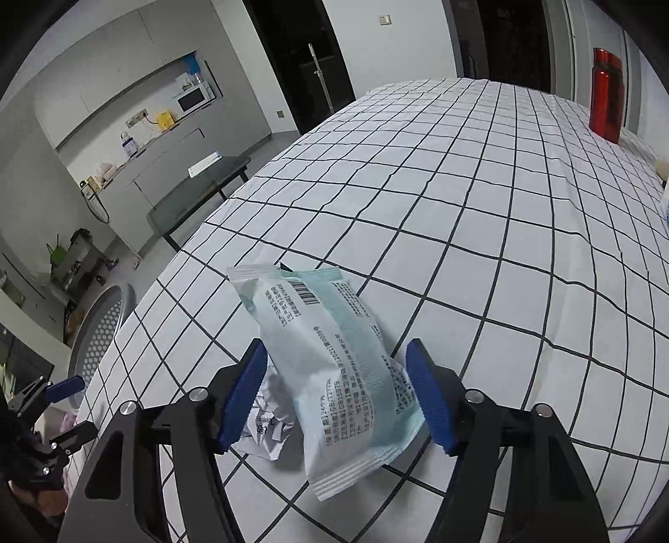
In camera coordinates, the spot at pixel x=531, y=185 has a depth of 17cm.
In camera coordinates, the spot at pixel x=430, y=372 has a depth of 9cm.
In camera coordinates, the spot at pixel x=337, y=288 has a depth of 13cm.
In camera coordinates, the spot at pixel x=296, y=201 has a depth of 25cm.
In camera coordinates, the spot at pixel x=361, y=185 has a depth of 23cm.
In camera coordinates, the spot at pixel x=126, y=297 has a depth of 30cm.
